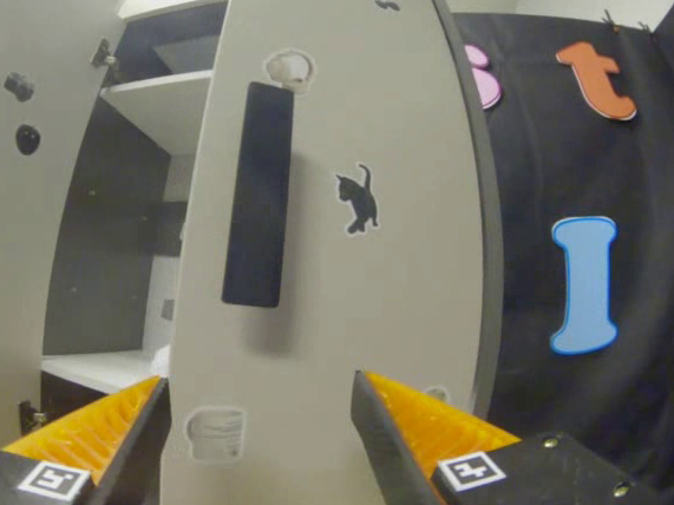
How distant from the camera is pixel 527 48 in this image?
2.583ft

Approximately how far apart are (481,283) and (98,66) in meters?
0.602

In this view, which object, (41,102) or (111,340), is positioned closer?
(41,102)

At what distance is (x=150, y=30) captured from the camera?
49.6 centimetres

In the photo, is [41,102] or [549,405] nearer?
[41,102]

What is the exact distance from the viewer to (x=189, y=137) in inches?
24.39

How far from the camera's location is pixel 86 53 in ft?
1.278

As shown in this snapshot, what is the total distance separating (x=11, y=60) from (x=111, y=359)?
501mm

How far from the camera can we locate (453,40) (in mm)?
373

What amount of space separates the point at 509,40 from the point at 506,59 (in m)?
0.094

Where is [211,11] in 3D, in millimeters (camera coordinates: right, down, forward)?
(-182, -446, 473)

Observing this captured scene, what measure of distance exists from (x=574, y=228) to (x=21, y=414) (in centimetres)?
96.5

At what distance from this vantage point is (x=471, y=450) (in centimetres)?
9.5

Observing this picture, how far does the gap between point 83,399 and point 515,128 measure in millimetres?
1013

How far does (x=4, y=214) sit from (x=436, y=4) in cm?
61.8

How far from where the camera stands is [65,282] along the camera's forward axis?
42.0 centimetres

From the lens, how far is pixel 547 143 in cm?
71.4

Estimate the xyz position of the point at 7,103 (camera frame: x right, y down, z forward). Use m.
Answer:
(-0.367, -0.192, 0.275)

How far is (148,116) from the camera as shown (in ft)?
1.746

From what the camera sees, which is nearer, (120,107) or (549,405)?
(120,107)

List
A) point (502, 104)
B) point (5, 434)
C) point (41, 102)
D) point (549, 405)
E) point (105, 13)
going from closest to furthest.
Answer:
point (5, 434) < point (41, 102) < point (105, 13) < point (549, 405) < point (502, 104)

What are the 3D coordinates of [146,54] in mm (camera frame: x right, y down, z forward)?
(-335, -418, 544)

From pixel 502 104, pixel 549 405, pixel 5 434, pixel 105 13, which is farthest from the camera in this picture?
pixel 502 104
